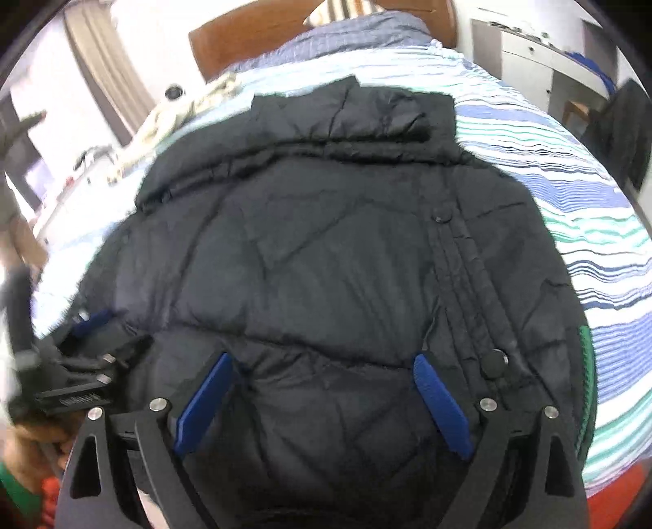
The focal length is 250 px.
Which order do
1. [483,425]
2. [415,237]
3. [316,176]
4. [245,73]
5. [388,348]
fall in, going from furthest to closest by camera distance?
[245,73] → [316,176] → [415,237] → [388,348] → [483,425]

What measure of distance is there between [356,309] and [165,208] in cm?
25.8

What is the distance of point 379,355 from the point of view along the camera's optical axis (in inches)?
4.23

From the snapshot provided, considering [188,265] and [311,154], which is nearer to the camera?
[188,265]

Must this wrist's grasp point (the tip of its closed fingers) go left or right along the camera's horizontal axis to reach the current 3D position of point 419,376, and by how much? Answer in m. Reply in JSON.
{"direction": "right", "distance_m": 0.040}

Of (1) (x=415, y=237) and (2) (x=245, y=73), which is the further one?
(2) (x=245, y=73)

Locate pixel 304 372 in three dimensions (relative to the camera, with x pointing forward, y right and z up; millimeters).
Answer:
(111, -8, -42)

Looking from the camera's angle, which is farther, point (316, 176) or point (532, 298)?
point (316, 176)

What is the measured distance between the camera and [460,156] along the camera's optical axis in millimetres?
191

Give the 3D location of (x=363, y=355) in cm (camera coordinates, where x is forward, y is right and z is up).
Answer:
(10.9, 1.9, -3.3)

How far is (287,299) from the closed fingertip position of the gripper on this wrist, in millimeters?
33

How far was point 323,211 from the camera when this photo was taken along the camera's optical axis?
166 mm

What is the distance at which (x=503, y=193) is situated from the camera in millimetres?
150

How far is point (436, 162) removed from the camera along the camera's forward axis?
19.0 cm

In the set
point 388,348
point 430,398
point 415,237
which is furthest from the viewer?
point 415,237

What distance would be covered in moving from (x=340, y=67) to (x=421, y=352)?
0.94 meters

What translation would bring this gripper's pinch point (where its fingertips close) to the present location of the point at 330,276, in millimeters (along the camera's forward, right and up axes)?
(6, 3, 39)

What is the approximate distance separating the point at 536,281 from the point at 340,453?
0.12m

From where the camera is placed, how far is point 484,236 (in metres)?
0.13

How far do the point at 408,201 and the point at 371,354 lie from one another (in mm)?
109

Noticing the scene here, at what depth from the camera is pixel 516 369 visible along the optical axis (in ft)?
0.26

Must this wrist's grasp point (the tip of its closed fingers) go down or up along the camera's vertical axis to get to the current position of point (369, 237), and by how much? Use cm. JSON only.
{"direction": "up", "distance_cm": 6.3}

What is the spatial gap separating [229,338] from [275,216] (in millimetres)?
91

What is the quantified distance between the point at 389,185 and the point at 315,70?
86.5 centimetres

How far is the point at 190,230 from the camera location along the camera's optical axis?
0.628ft

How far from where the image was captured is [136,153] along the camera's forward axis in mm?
506

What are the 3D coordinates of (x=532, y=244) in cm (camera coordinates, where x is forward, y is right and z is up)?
(11.0, 12.7, 2.2)
